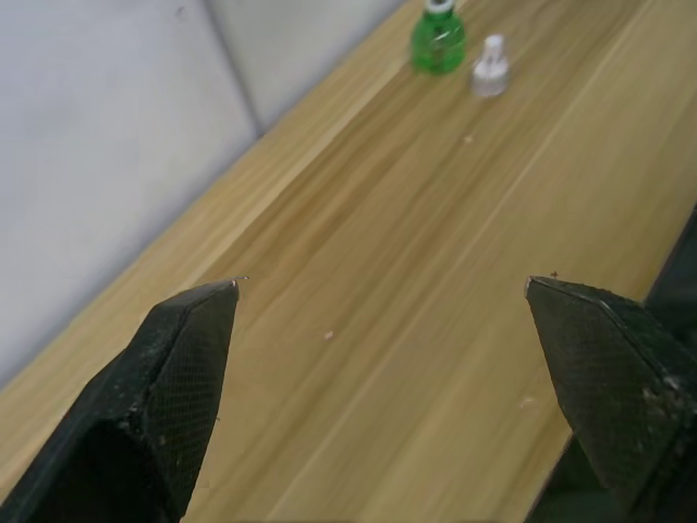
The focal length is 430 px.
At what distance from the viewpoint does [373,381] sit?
249 millimetres

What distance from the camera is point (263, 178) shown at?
0.342m

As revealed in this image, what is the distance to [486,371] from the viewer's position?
0.241 m

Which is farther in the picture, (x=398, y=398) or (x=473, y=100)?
(x=473, y=100)

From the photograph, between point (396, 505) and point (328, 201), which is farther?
point (328, 201)

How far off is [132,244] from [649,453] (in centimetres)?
34.2

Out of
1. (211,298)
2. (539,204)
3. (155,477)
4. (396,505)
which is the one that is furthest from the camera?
(539,204)

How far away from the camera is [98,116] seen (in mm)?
263

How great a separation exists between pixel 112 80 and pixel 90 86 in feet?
0.044

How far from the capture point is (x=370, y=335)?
0.863 ft

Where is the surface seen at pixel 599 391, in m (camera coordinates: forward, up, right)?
(0.074, -0.023, 0.044)

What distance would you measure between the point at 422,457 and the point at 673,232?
0.670ft

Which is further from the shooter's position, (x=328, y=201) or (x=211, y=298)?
(x=328, y=201)

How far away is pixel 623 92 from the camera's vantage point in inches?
12.69

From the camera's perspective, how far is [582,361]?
0.080 metres

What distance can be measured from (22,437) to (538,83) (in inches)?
17.40

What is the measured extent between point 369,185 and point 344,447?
0.178 m

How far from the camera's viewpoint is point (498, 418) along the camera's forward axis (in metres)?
0.229

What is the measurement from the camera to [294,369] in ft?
0.853

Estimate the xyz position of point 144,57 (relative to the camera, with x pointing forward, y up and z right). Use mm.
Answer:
(267, 125, -124)

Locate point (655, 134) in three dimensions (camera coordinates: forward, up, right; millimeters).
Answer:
(299, 87, 216)

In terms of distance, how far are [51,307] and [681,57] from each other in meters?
0.503

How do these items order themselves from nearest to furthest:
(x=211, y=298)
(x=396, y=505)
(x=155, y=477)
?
(x=155, y=477) → (x=211, y=298) → (x=396, y=505)
